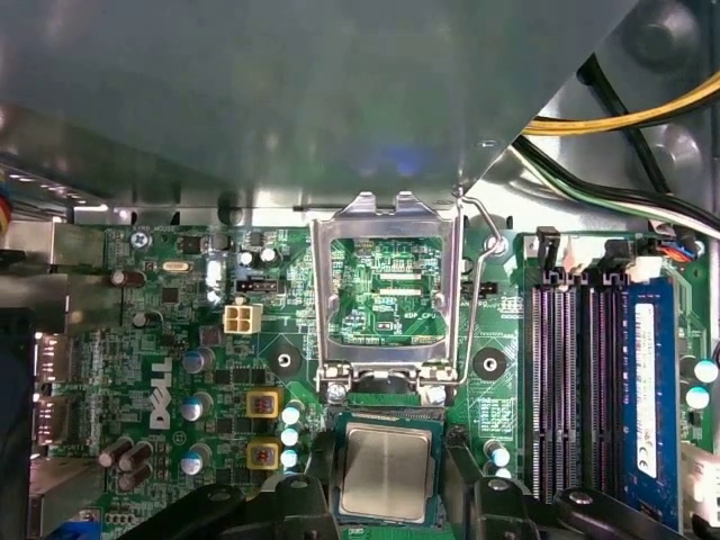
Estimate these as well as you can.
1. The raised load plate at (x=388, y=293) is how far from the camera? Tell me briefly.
Estimated at 16.4 centimeters.
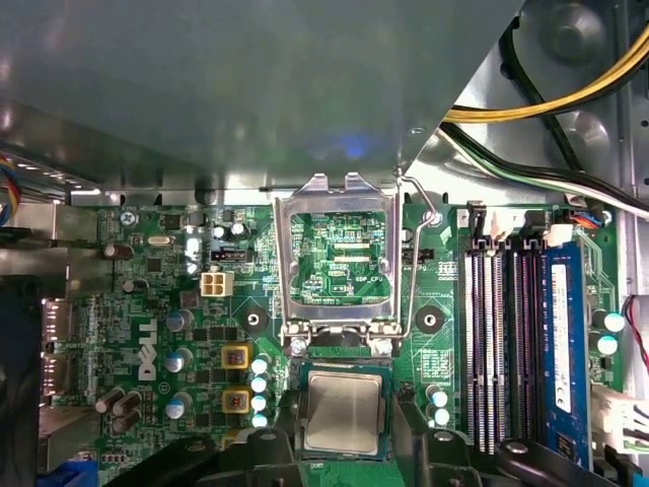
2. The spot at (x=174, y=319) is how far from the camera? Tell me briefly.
Estimated at 16.5 centimeters.
